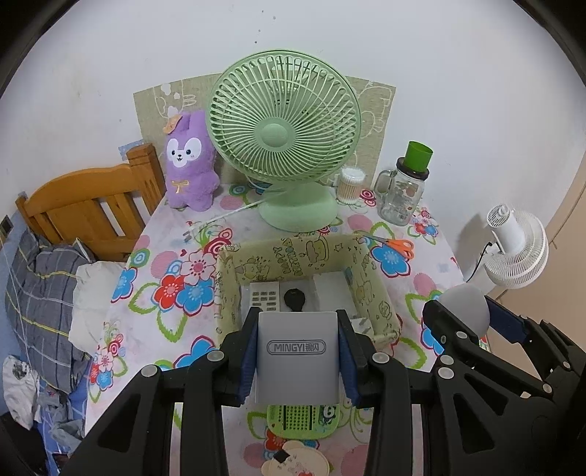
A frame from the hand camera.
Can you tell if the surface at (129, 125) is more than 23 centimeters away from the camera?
yes
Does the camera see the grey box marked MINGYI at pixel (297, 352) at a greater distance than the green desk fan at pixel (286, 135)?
no
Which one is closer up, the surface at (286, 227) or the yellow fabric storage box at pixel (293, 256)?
yellow fabric storage box at pixel (293, 256)
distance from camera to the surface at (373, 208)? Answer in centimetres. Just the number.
50
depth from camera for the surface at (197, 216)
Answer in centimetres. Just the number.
46
